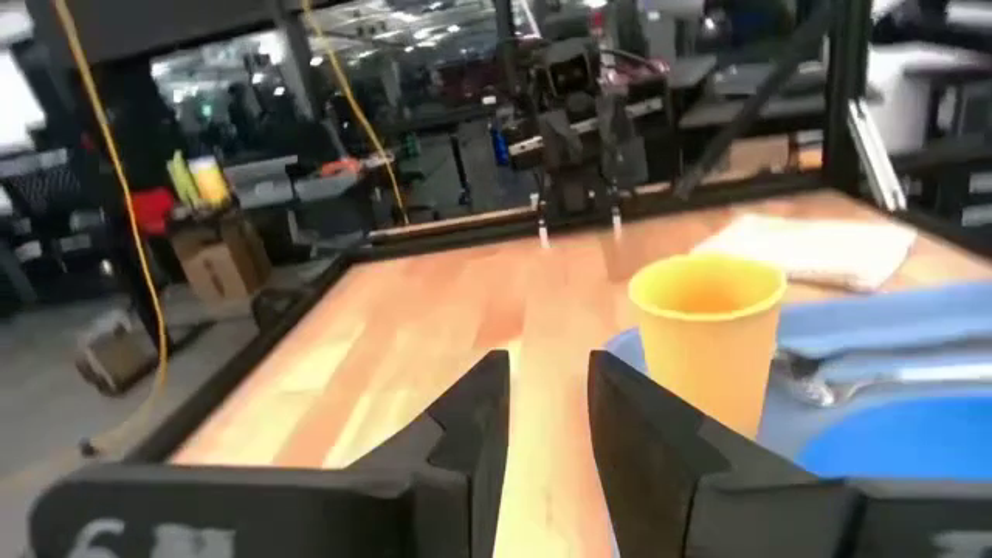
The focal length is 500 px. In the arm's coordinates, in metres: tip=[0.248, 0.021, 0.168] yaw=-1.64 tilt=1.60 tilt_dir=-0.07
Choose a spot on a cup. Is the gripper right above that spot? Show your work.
Cup: at (706, 349)
Where the gripper would land: below the image
Gap right in the image ≈ 0.089 m
Gap up in the image ≈ 0.151 m
Image right, in the arm's axes = (cos(yaw), sin(yaw)) = (cos(-1.64), sin(-1.64)) = (-0.069, -0.998)
Image up, in the arm's axes = (-sin(yaw), cos(yaw)) = (0.998, -0.069)
Move = gap right × image right + gap up × image up = 0.089 × (-0.069, -0.998) + 0.151 × (0.998, -0.069) = (0.145, -0.099) m
Goal = tip + move = (0.248, 0.021) + (0.145, -0.099) = (0.393, -0.078) m
Distance to move = √(0.145² + (-0.099)²) = 0.176 m
Lined up (within 0.02 m)? 0.176 ≥ 0.02, so no
